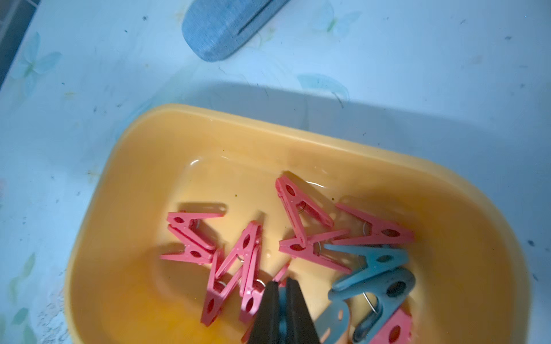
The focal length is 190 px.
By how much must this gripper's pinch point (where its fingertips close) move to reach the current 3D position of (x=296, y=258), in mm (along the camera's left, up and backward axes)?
(-15, -11, -66)

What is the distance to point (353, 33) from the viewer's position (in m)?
0.187

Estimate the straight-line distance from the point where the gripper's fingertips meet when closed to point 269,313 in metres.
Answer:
0.024

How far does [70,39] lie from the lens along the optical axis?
30.5 centimetres

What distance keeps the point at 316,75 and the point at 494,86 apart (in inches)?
5.43

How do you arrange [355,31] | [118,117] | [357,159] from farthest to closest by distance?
1. [118,117]
2. [355,31]
3. [357,159]

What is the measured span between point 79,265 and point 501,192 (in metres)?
0.305

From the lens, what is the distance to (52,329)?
217 millimetres

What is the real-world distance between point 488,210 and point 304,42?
0.193 metres

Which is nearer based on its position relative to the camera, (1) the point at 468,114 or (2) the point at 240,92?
(1) the point at 468,114

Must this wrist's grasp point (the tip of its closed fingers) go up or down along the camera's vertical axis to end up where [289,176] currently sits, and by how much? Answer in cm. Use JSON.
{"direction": "up", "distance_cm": 5.2}

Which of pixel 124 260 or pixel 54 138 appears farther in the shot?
pixel 54 138

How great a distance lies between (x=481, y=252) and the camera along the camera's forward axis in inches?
3.58

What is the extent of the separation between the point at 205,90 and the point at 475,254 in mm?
254

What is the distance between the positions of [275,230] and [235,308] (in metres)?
0.071

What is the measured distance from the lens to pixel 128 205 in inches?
6.36

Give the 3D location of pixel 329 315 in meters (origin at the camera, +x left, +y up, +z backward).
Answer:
(-0.038, -0.095, -0.144)

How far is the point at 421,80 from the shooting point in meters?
0.164

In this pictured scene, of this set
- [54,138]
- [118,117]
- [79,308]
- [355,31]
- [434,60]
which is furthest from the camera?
[54,138]

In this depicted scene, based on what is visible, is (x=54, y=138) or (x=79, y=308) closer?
(x=79, y=308)

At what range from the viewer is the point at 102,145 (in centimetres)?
24.8

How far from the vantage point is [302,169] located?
16.6 cm

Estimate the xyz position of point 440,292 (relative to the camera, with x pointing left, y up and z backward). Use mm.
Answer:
(-103, -68, -122)

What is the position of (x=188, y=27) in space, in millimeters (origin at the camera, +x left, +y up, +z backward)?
(92, 145, -200)

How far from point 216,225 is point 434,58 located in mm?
236

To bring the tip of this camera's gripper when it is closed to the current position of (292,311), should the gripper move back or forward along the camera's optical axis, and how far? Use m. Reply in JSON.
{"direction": "back", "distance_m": 0.026}

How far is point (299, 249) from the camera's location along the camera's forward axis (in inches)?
6.02
